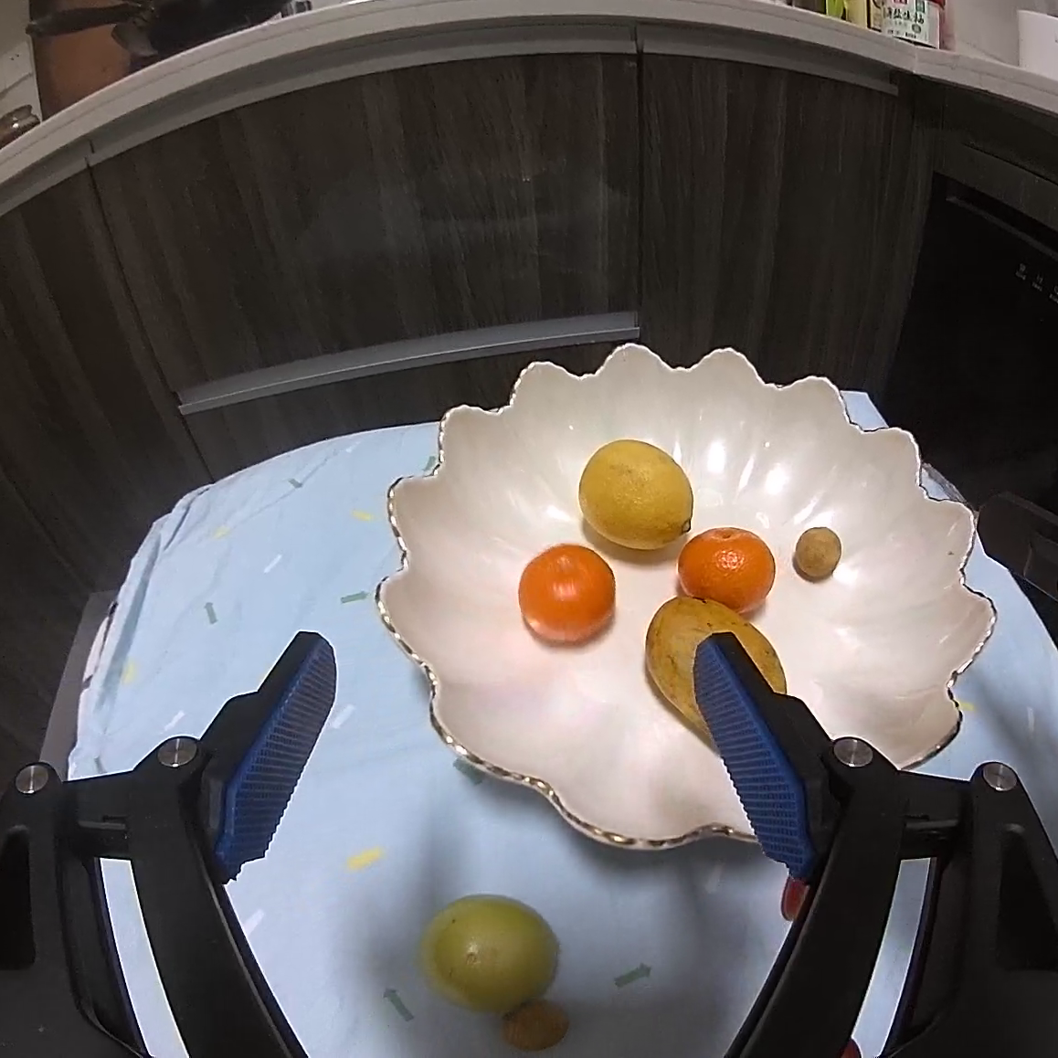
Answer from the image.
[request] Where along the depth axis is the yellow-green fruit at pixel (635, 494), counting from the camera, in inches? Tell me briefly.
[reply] Depth: 10.5in.
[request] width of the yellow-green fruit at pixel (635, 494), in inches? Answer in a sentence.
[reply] I'd put it at 2.3in.
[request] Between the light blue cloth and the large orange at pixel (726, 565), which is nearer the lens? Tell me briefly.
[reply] The light blue cloth, it seems.
